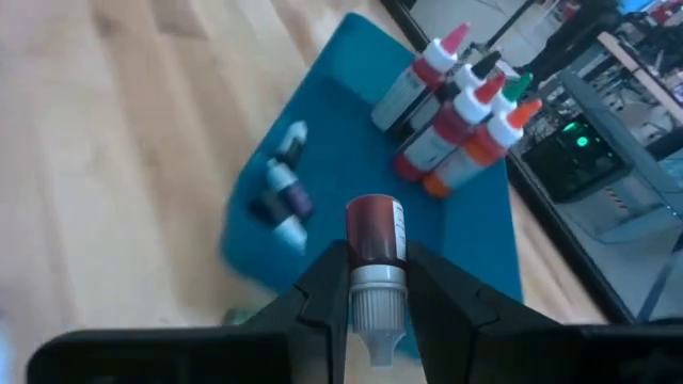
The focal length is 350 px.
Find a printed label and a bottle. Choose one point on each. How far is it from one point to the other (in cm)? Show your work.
Printed label: at (407, 90), depth ≈ 31.3 cm
Bottle: at (485, 148), depth ≈ 28.5 cm
Gap across the image ≈ 8.2 cm
Depth gap = 31.3 - 28.5 = 2.8 cm
Total distance = √(gap across the image² + depth gap²) = √(8.2² + 2.8²) = 8.7 cm
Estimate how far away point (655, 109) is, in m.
2.369
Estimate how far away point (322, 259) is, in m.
0.091
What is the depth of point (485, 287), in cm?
7.3
